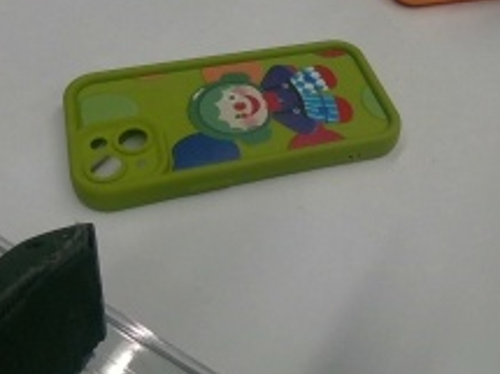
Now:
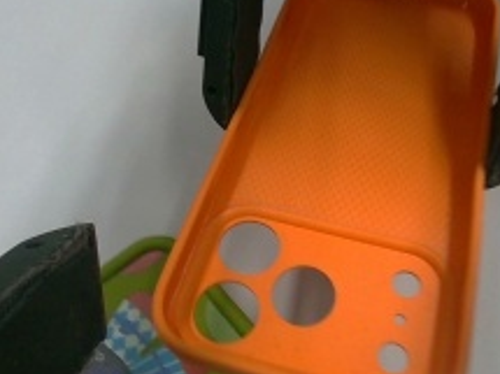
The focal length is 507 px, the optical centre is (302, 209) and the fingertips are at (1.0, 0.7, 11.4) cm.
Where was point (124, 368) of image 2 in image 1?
[299, 96]
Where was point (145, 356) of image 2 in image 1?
[314, 96]
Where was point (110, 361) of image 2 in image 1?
[291, 90]
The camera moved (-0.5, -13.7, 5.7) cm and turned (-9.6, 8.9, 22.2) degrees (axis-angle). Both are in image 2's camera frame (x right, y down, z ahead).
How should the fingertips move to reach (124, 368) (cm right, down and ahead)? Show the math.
Same point in image 1: (299, 96)
Lens distortion: small
Without the rotation = (299, 96) rotated by (9.6, -8.9, -22.2) degrees = (156, 27)
Parallax in y = 27 - 368 = -341 px
Pixels from centre = 27 - 209 = -182 px
Depth = (focal length * move down - pixels from centre * move ahead) / parallax = (507 * (-13.7) - (-182) * 5.7) / (-341) = (-6945.9 - (-1037.4)) / (-341) = -5908.5 / (-341) = 17.3 cm
Right of the camera = (x - centre x) * depth / focal length = (124 - 302) * 17.3 / 507 = -6.1 cm
Down from the camera = (y - centre y) * depth / focal length = (368 - 209) * 17.3 / 507 = 5.4 cm
Offset = (right, down, depth) - fingertips = (-6.1, 5.4, 17.3) - (1.0, 0.7, 11.4) = (-7.1, 4.7, 5.9) cm
Between the fingers? no
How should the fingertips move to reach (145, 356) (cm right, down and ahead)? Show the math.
Same point in image 1: (314, 96)
Lens distortion: small
Without the rotation = (314, 96) rotated by (9.6, -8.9, -22.2) degrees = (171, 22)
Parallax in y = 22 - 356 = -334 px
Pixels from centre = 22 - 209 = -187 px
Depth = (focal length * move down - pixels from centre * move ahead) / parallax = (507 * (-13.7) - (-187) * 5.7) / (-334) = (-6945.9 - (-1065.9)) / (-334) = -5880 / (-334) = 17.6 cm
Right of the camera = (x - centre x) * depth / focal length = (145 - 302) * 17.6 / 507 = -5.5 cm
Down from the camera = (y - centre y) * depth / focal length = (356 - 209) * 17.6 / 507 = 5.1 cm
Offset = (right, down, depth) - fingertips = (-5.5, 5.1, 17.6) - (1.0, 0.7, 11.4) = (-6.5, 4.4, 6.2) cm
Between the fingers? no
